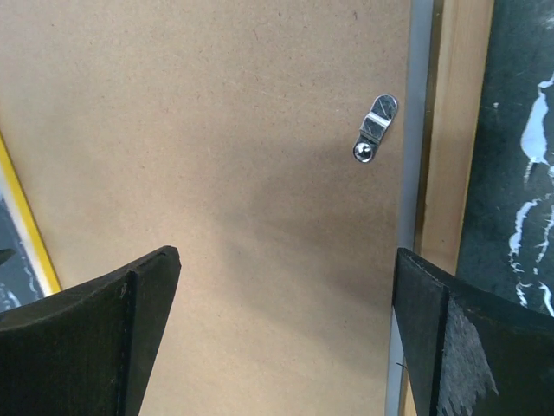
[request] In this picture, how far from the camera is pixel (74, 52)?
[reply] 22 centimeters.
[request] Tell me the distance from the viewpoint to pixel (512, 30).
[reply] 13 centimeters.
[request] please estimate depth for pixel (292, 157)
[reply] 18 centimeters.
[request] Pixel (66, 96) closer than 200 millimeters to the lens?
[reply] No.
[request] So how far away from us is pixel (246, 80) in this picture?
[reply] 18 centimeters.
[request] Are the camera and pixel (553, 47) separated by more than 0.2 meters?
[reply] No.
